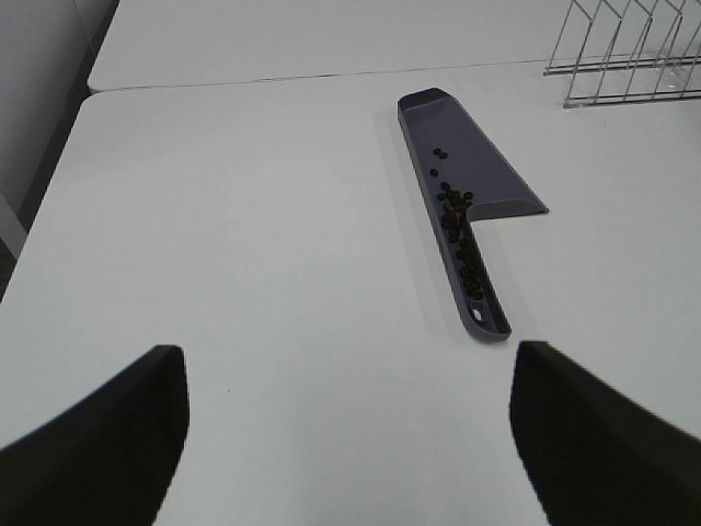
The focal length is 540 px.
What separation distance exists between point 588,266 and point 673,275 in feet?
0.166

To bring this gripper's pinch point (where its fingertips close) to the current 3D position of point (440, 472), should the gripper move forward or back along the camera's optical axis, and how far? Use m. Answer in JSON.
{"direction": "forward", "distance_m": 0.150}

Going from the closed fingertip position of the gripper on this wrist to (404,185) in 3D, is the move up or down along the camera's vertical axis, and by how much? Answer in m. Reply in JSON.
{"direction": "up", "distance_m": 0.073}

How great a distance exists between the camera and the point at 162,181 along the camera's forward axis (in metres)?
0.421

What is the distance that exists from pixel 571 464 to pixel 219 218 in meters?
0.331

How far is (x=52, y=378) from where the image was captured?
12.13 inches

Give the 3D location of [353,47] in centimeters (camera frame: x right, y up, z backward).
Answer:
(0.5, 19.6, -55.6)

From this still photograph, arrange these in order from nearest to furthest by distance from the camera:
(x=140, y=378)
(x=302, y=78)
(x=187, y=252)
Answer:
1. (x=140, y=378)
2. (x=187, y=252)
3. (x=302, y=78)

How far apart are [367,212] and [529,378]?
0.290m

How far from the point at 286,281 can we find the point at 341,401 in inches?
3.63

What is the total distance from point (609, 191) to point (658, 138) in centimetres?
8.4

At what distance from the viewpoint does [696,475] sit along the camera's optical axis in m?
0.070

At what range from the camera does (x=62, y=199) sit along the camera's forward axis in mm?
407

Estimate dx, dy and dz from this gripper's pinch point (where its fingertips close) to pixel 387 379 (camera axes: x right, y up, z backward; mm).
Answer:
(22, -48, -184)

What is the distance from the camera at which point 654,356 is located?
12.17 inches

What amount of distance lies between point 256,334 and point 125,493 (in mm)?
238

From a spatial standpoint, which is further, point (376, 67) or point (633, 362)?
point (376, 67)

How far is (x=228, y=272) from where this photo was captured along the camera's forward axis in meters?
0.360

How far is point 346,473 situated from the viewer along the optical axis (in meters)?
0.271

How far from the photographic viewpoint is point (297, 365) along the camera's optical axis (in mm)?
312

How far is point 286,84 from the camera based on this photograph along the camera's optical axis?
1.669ft

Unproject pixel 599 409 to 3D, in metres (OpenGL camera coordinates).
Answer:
(0.041, -0.028, -0.089)

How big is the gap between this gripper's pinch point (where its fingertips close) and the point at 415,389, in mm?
191

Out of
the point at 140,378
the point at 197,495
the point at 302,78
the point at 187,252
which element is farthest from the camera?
the point at 302,78

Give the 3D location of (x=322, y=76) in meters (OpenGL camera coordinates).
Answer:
(-0.025, 0.156, -0.520)

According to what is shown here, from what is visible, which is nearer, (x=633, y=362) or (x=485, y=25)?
(x=633, y=362)

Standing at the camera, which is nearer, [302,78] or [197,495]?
[197,495]
